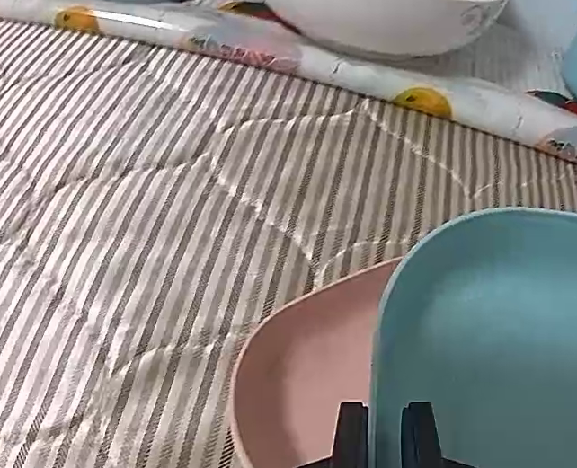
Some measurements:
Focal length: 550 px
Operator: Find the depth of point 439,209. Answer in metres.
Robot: approximately 0.301 metres
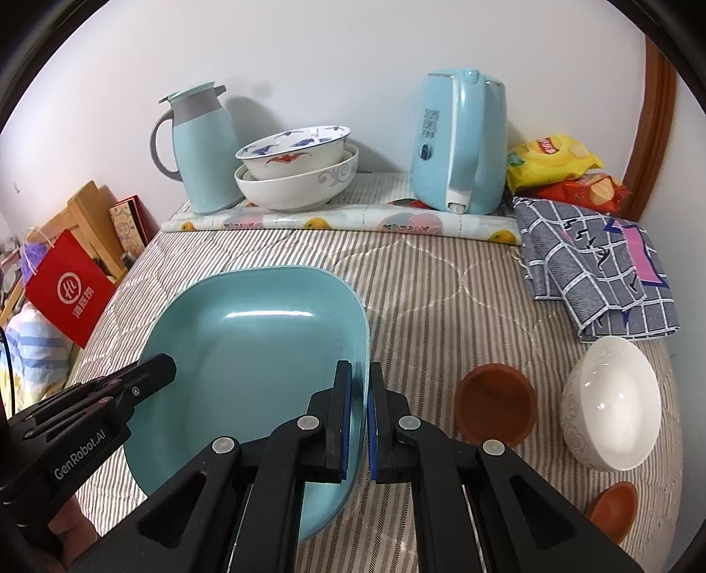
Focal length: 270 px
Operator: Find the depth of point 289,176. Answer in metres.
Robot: approximately 0.324 metres
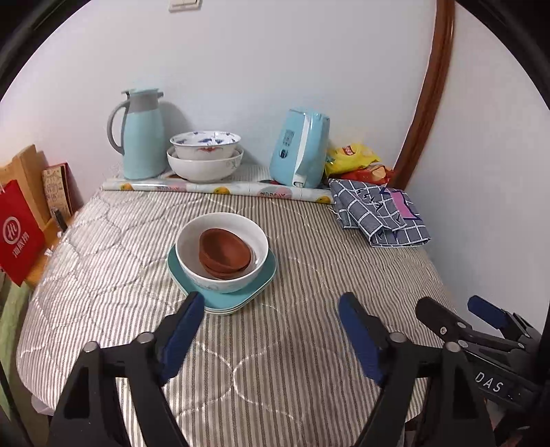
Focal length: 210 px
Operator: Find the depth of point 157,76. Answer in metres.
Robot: approximately 0.392 metres
